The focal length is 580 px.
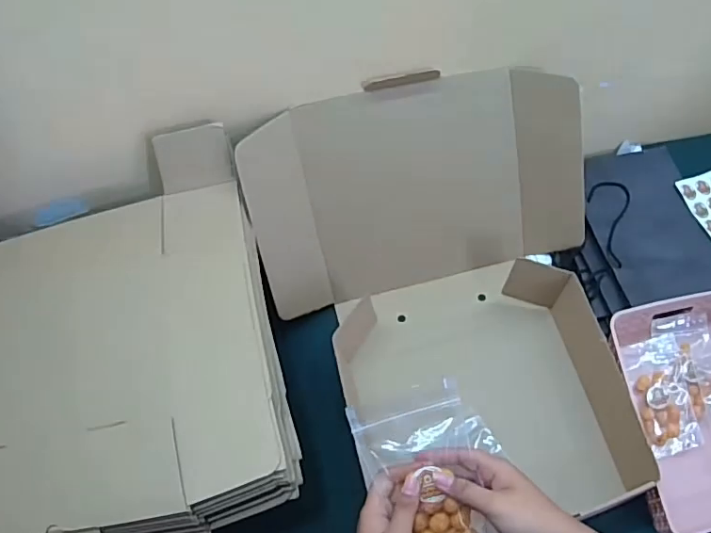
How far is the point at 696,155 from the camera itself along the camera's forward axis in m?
0.89

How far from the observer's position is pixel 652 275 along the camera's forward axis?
0.76 m

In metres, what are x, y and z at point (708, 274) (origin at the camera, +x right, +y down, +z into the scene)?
(0.528, 0.016, 0.752)

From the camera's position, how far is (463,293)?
0.84 meters

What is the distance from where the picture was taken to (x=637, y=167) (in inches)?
34.82

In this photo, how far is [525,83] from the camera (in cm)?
73.3

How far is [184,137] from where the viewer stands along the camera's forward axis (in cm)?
69.6

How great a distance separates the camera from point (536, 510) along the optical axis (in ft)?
1.39

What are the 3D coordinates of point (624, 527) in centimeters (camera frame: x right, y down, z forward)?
(32.8, 33.5, 61.6)

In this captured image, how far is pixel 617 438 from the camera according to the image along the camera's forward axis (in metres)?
0.65

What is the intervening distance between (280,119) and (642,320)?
22.15 inches

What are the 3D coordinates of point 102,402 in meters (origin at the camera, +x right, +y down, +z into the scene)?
(-0.259, 0.138, 0.537)

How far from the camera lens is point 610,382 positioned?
2.212ft
